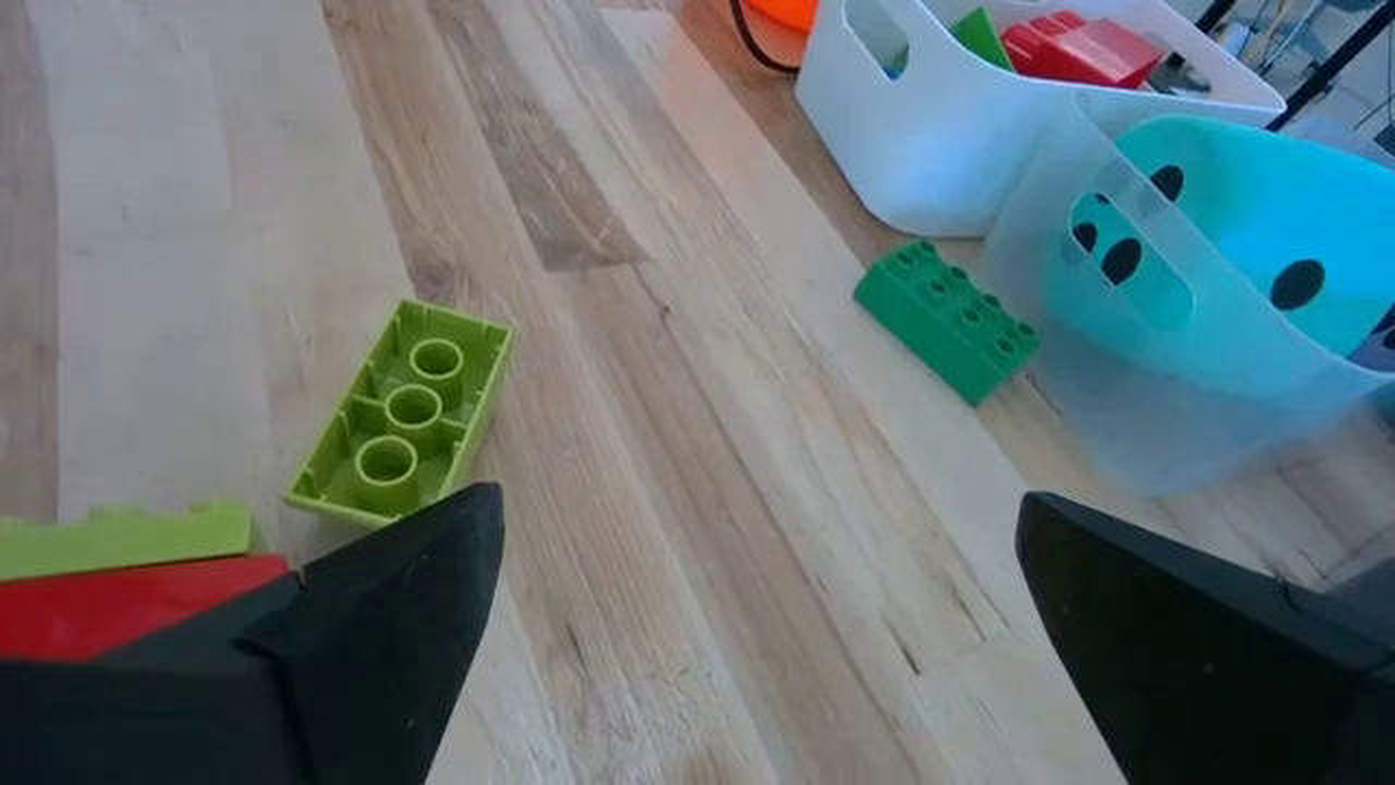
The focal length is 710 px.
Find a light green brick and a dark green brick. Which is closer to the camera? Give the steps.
Light green brick: pixel (404, 415), depth ≈ 17.7 cm
Dark green brick: pixel (944, 317), depth ≈ 25.8 cm
Comparison: 17.7 < 25.8
Closer: light green brick
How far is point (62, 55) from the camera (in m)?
0.241
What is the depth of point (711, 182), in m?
0.303
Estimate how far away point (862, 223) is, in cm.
31.4
